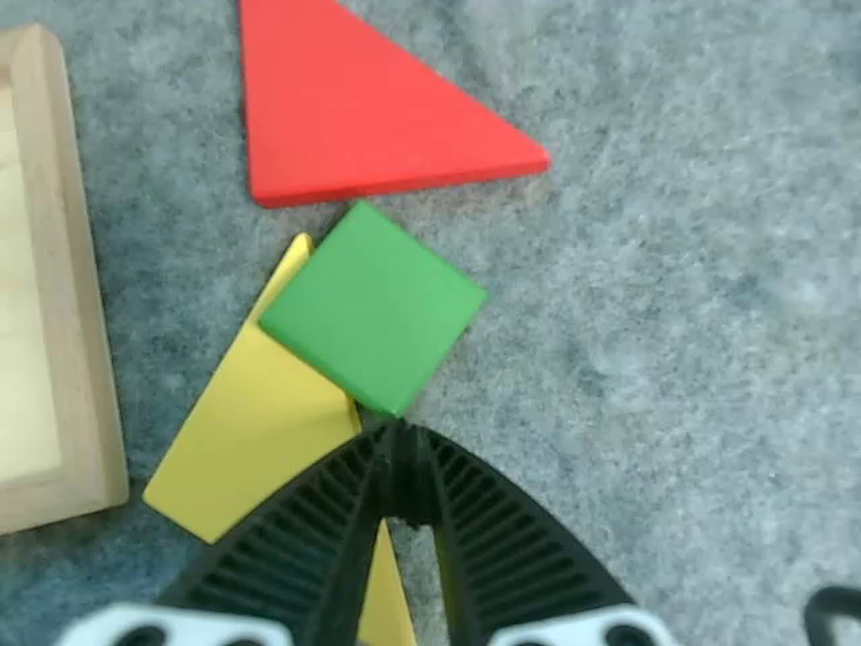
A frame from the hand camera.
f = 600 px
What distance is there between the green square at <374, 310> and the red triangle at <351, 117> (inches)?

About 1.9in, straight-line.

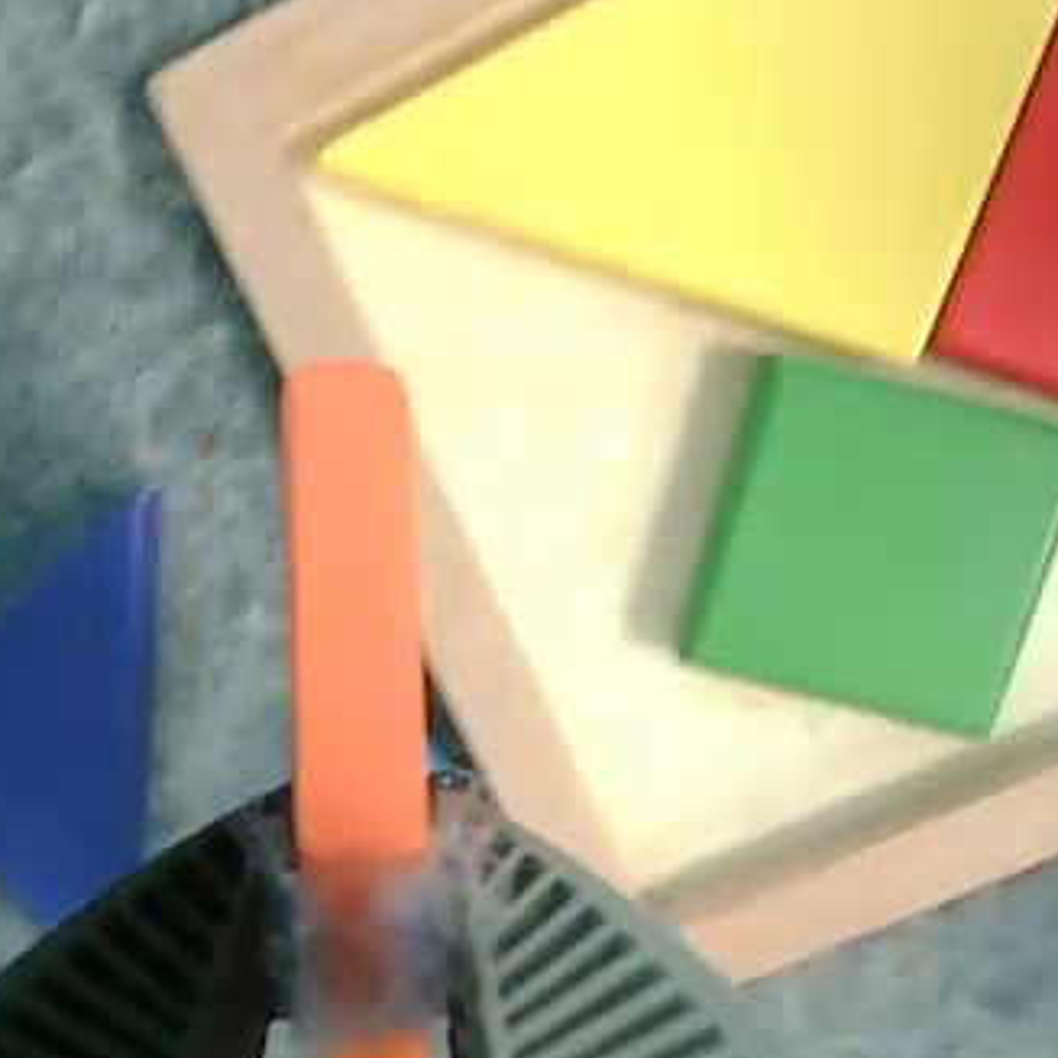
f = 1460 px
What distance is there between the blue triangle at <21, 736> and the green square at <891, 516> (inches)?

About 4.0in, straight-line.

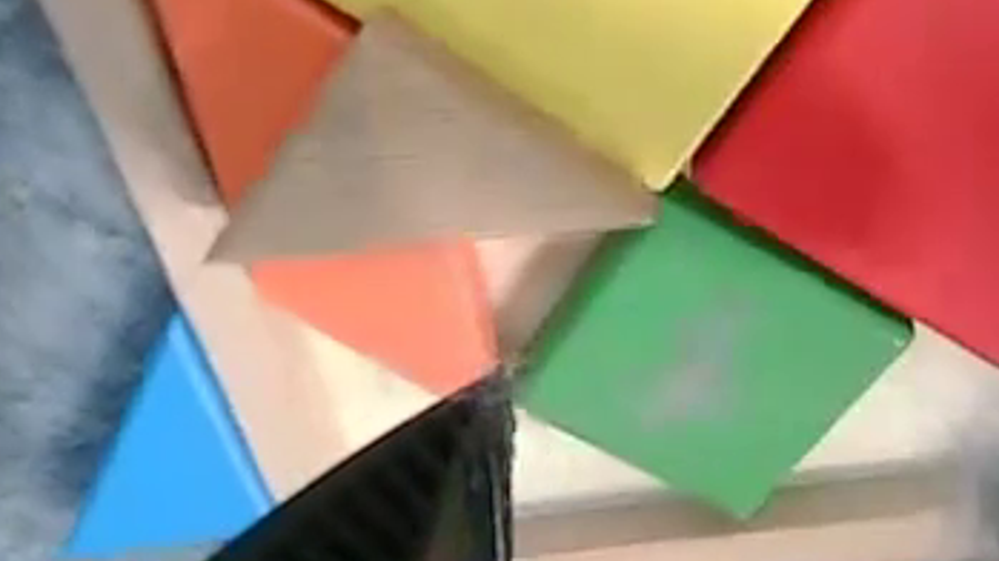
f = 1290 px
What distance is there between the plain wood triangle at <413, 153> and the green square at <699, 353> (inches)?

About 1.7in, straight-line.

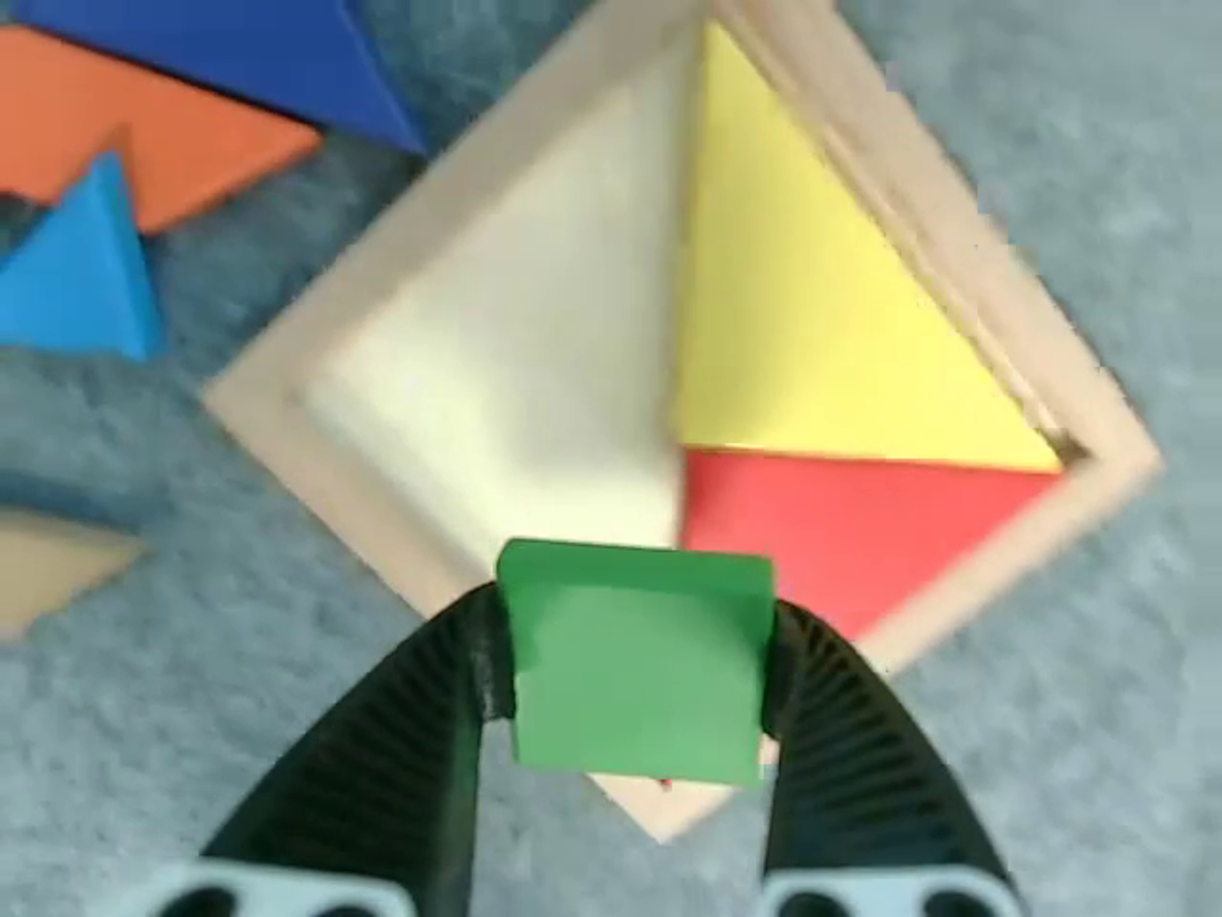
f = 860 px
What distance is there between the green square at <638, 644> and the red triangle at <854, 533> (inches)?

About 2.3in, straight-line.

